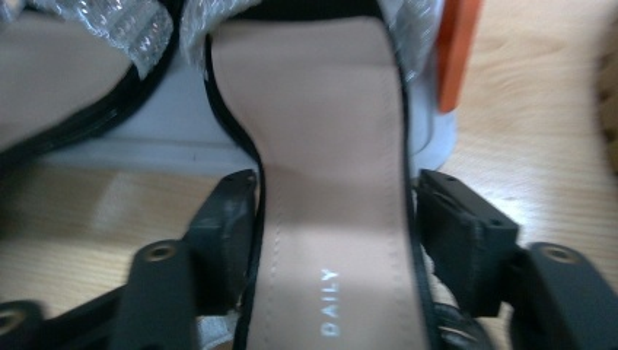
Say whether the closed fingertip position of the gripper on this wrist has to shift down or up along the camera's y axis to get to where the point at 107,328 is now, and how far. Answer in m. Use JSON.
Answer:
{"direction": "down", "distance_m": 0.022}

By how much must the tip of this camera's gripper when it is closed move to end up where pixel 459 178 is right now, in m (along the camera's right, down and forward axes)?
(0.056, -0.005, 0.022)

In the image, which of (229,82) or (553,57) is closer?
(229,82)

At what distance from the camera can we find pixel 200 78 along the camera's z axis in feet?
0.513

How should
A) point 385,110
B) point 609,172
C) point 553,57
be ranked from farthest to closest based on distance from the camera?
point 553,57
point 609,172
point 385,110

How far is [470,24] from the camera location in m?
0.113

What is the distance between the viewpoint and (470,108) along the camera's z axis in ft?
0.477

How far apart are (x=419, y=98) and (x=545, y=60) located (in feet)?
0.225

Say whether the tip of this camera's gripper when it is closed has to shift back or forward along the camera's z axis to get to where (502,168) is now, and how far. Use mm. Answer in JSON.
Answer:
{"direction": "forward", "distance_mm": 22}

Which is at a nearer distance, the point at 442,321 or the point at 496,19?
the point at 442,321

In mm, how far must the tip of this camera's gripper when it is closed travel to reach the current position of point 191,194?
71

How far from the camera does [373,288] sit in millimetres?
74

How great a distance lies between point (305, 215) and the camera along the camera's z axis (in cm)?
8.4

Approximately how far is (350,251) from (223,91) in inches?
2.50

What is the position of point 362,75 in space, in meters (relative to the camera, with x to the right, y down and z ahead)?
(0.017, -0.032, 0.101)

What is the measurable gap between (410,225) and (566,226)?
86 millimetres

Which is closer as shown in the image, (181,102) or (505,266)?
(505,266)

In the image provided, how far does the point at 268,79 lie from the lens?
0.337 feet

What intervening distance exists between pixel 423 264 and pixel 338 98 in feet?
0.176

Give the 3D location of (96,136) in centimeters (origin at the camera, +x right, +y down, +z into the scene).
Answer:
(-10.1, -1.8, 15.1)

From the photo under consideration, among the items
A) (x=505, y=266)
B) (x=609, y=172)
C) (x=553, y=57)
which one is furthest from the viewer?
(x=553, y=57)

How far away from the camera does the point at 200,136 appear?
5.71 inches

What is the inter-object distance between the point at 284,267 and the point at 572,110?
0.484ft

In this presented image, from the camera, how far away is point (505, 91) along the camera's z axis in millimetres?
147

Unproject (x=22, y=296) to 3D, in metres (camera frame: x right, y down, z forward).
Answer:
(-0.124, 0.053, 0.137)

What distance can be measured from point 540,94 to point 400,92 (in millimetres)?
89

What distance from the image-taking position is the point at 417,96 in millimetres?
140
